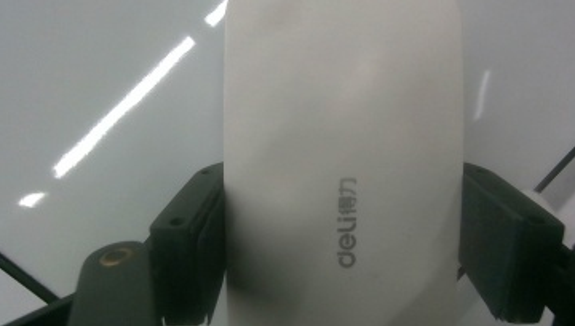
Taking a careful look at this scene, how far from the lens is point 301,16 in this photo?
8.7cm

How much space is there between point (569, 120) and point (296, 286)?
13.0 cm

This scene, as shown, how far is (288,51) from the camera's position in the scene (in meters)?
0.087

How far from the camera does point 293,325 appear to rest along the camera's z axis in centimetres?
8.8

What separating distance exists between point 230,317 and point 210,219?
2.9 cm

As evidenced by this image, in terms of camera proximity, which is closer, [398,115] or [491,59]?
[398,115]

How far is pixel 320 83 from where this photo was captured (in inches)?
3.42

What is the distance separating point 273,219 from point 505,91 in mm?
102

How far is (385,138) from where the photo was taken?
8.6cm

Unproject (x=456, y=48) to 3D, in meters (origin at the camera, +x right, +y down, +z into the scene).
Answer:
(0.043, -0.029, 0.086)

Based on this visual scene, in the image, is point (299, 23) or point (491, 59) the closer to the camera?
point (299, 23)

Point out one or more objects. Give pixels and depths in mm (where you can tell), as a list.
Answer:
- eraser [344,170]: 87 mm
- whiteboard [88,50]

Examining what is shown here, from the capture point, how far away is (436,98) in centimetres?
8.6

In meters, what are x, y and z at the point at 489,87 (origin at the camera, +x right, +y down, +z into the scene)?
(0.075, -0.028, 0.124)

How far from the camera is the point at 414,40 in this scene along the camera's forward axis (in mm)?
86

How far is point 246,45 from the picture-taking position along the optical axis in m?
0.087

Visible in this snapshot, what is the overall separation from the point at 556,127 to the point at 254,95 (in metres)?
0.124
